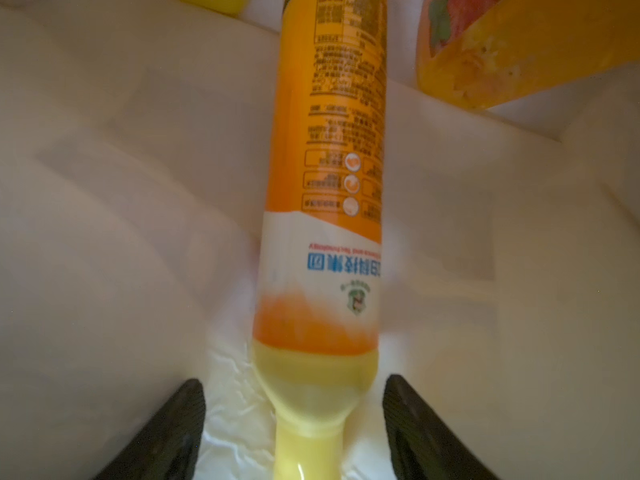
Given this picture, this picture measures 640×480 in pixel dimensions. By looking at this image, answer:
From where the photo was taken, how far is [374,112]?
106mm

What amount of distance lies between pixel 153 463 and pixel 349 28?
138mm

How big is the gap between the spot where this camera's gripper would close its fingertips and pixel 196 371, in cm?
5.3

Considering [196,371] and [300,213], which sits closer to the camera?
[300,213]

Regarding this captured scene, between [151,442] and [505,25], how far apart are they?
18.3cm

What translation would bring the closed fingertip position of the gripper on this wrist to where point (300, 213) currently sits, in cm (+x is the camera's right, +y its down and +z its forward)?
(0.2, -5.9, 0.1)

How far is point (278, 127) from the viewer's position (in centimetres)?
10.6

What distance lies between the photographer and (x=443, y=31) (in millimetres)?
142

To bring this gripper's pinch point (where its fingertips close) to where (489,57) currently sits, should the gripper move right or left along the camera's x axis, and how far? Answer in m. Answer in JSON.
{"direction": "right", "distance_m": 0.089}

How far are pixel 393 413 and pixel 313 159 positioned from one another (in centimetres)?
8.3

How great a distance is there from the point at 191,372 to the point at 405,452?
91 millimetres

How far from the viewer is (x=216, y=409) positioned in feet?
0.384

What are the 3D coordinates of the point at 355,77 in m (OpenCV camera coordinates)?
(0.012, -0.056, 0.101)

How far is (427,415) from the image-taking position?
0.262 feet

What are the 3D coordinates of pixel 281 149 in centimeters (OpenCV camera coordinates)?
(-1.5, -3.3, 10.2)

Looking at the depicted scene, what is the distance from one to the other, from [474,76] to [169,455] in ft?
0.648

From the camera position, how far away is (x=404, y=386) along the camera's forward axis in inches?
3.57

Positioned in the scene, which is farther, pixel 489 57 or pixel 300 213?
pixel 489 57

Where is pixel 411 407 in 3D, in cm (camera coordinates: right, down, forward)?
(2.6, 4.5, 8.1)

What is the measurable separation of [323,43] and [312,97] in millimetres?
20

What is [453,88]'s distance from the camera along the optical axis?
0.534ft

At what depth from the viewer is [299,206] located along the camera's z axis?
0.317 ft

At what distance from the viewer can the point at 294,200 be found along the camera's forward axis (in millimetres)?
97
